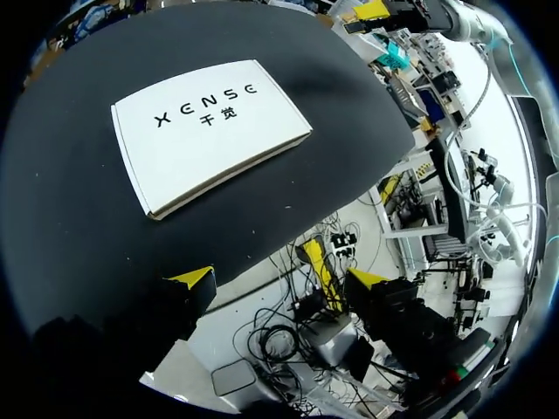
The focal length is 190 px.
[request] Depth-wise, which is further back, the spot at (390,289) or the box located at (210,135)?
[reply] The box located at (210,135) is further.
[request] Checking: how far is the spot at (203,334) from my camera right now in cm? Roughly is fine.
[reply] Maybe 67 centimetres.
[request] So how far away from us is the spot at (321,159) in this picture in cm? Roughly is fine.
[reply] Estimated at 26 centimetres.
[request] I'm trying to figure out if the spot at (121,203) or the spot at (304,242) is closer to the camera. Which?
[reply] Going with the spot at (121,203).
[request] camera distance: the spot at (131,184) less than the spot at (388,121)? Answer yes or no.
[reply] yes
